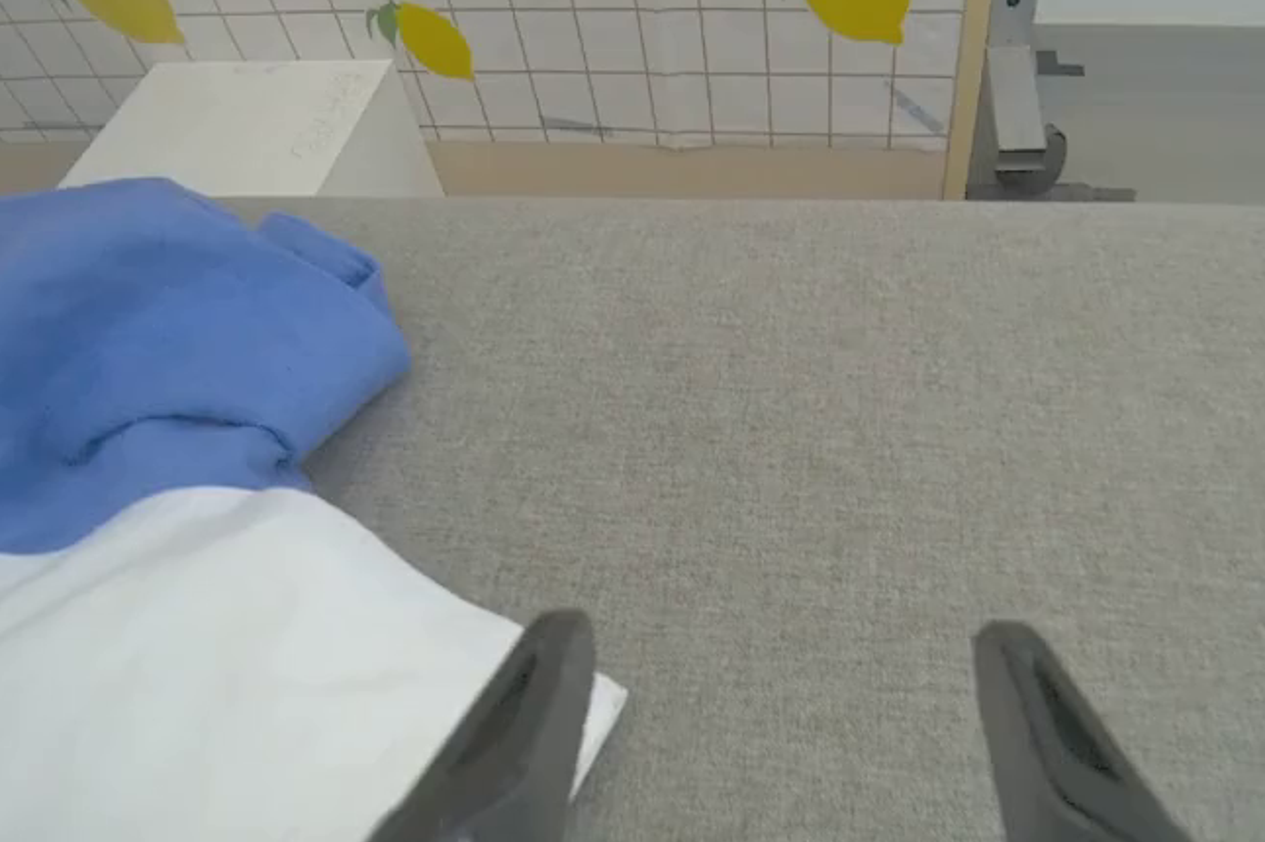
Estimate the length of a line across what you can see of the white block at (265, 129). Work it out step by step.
True size ≈ 24.7 cm
Edges: (102, 129), (420, 129)
Size in the image = 420 − 102 = 318 px
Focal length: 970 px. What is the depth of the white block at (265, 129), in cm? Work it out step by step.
Depth = focal length × true size ÷ size in the image = 970 × 24.7 ÷ 318 = 75.3 cm
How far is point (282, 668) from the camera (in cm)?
17.4
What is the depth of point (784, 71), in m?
0.764
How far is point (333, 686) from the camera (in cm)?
17.4
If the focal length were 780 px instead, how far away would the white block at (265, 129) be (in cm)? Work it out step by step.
Depth = focal length × true size ÷ size in the image = 780 × 24.7 ÷ 318 = 60.6 cm
